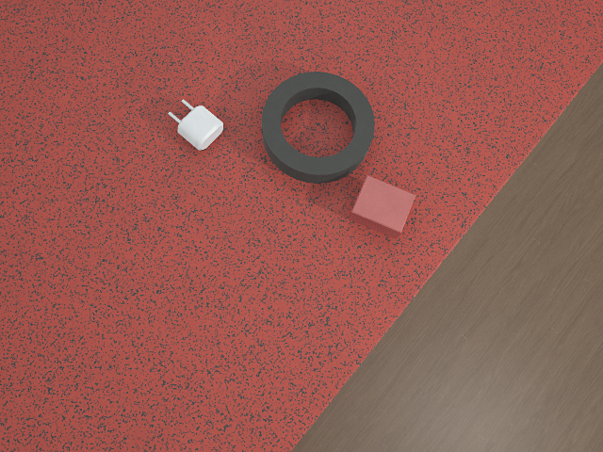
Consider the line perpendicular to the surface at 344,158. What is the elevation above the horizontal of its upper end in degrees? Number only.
90

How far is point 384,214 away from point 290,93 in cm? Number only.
15.5

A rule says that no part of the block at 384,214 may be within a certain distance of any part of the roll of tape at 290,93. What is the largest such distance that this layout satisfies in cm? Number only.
1.6

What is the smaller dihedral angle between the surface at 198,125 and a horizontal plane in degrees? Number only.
1

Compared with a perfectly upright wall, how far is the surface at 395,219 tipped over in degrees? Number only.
90

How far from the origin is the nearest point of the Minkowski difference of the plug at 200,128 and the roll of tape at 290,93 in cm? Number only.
3.8

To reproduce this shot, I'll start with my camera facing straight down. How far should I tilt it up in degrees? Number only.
17

